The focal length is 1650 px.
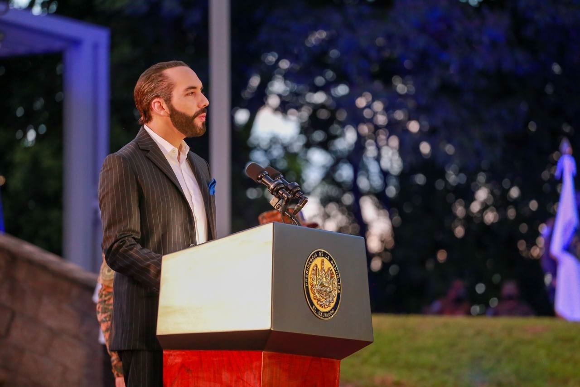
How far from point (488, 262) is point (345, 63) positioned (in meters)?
6.07

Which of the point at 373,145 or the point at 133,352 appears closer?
the point at 133,352

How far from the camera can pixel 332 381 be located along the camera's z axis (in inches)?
169

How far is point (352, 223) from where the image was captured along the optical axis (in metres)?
30.8

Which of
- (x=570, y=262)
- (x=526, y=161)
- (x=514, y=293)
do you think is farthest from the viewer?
(x=526, y=161)

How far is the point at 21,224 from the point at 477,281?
25.2 feet

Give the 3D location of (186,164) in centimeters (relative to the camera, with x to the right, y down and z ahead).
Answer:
(-31, -9, 492)

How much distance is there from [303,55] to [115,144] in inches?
117

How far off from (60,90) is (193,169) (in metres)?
20.5

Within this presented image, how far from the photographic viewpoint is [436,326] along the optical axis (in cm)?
1516

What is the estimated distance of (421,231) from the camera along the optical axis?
94.5 ft

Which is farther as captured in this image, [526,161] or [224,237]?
[526,161]

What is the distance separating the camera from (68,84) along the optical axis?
1662 centimetres

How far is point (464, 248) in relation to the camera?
91.4ft

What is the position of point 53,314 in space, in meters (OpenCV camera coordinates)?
(-1.76, 0.90, 12.30)

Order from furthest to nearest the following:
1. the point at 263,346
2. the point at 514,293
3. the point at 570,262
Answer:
the point at 514,293
the point at 570,262
the point at 263,346

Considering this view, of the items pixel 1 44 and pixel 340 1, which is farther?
pixel 340 1

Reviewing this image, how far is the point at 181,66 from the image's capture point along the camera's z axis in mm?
4816

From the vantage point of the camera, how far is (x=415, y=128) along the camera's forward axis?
2394 centimetres

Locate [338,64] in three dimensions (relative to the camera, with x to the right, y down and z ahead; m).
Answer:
(0.70, -1.86, 23.83)

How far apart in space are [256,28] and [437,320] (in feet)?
34.9

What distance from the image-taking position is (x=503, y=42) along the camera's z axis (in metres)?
22.4

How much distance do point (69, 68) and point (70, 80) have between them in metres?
0.21
